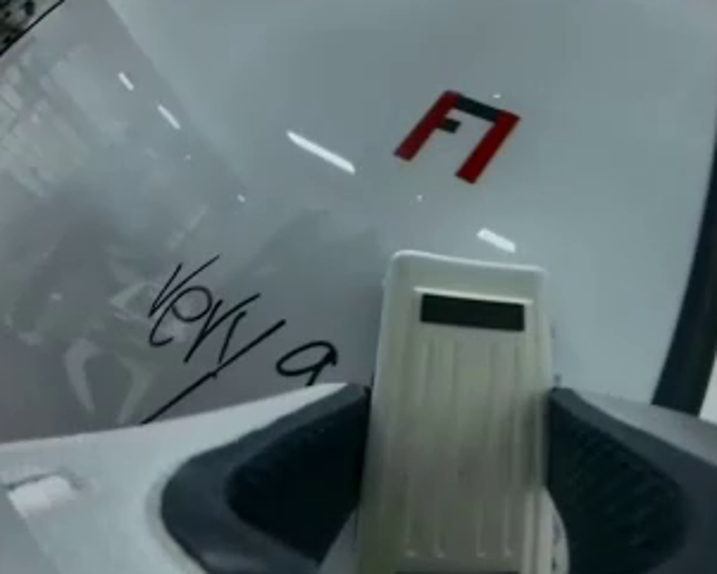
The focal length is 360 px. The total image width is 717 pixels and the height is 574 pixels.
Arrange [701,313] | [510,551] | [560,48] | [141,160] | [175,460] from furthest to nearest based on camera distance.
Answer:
[141,160], [560,48], [701,313], [510,551], [175,460]

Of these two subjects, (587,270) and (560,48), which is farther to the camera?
(560,48)

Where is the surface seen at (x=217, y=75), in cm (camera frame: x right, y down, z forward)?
(-11.5, -15.3, 24.9)

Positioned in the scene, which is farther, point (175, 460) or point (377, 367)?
point (377, 367)

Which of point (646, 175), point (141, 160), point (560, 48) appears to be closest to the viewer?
point (646, 175)

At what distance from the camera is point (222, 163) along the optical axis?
0.677 feet

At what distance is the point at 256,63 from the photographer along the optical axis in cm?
24.2

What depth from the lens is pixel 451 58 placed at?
0.638 ft

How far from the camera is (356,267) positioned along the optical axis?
15.9 centimetres

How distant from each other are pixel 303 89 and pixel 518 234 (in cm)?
16.5

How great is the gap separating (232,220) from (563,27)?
25.2cm

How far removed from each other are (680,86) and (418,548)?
0.891 ft

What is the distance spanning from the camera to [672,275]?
117mm

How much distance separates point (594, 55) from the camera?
0.168 m

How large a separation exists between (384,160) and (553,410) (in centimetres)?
13.8

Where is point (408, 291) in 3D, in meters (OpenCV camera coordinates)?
(0.014, 0.002, 0.106)

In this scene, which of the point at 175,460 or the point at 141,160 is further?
the point at 141,160

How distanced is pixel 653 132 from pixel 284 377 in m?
0.220

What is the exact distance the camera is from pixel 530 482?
0.089m

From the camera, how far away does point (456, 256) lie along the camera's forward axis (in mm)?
148

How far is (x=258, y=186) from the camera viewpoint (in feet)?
0.626

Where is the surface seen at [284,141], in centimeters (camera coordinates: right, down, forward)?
(-4.5, -8.0, 19.9)

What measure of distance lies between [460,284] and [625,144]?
134mm
